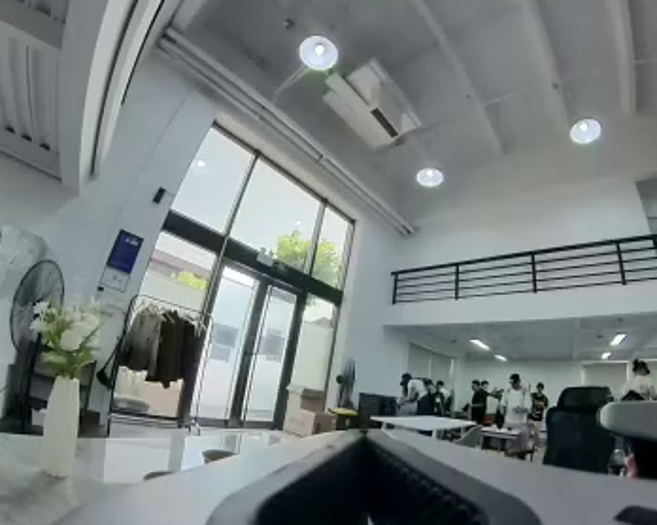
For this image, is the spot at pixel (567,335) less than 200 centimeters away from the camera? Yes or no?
no
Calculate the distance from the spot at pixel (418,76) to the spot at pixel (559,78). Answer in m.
2.439 meters
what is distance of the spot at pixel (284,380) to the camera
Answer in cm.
460.2 centimeters
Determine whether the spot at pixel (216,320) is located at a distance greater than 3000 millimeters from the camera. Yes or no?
yes
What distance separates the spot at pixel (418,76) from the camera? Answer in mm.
4501 millimeters
